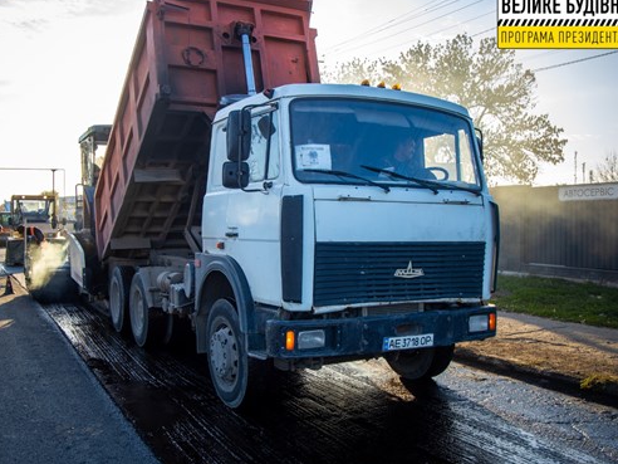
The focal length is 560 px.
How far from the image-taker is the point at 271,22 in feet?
22.5

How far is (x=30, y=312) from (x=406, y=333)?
27.9ft

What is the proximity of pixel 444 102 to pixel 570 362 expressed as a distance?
3.38 m

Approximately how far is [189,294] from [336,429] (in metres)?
2.21

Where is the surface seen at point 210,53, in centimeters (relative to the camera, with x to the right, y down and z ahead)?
(-112, -202, 629)

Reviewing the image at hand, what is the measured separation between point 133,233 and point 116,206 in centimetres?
51

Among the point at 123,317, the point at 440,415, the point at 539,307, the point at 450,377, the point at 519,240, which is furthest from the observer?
the point at 519,240

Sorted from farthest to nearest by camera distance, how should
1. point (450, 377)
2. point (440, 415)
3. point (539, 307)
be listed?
point (539, 307) → point (450, 377) → point (440, 415)

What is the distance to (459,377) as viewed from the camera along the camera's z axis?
6167 mm

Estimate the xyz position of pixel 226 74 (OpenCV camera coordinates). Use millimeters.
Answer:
(-942, -1794, 6355)

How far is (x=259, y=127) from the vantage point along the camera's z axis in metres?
4.65

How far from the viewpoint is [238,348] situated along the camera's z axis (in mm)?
4766

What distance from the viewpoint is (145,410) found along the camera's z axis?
5.01 m

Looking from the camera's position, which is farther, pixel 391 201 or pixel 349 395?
pixel 349 395

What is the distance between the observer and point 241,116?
4.51 meters

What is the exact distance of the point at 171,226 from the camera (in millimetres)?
8016

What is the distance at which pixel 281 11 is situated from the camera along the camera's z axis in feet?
22.6

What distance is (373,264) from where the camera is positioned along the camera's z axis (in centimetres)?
433

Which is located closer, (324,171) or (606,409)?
(324,171)

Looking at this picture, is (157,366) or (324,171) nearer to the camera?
(324,171)

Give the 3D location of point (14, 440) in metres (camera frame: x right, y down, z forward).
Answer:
(-2.30, 1.63, 4.27)

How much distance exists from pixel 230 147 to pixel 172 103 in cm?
181

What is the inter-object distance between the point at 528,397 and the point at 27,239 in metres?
13.4
